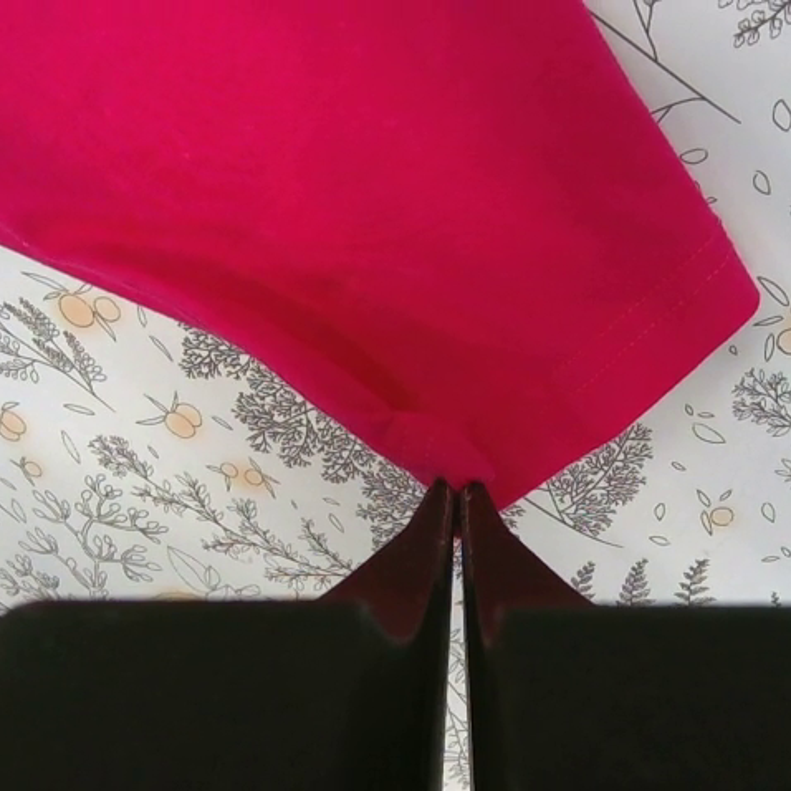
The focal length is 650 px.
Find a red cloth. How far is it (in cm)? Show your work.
Position in the image: (427, 206)
Endpoints: (22, 252), (732, 252)
Apparent size = 732 - 22 = 710 px
True size ~ 19.5 cm
Depth = focal length * true size / apparent size = 650 * 19.5 / 710 = 17.9 cm
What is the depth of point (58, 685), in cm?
3.1
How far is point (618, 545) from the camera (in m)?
0.220
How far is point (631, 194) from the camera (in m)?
0.160
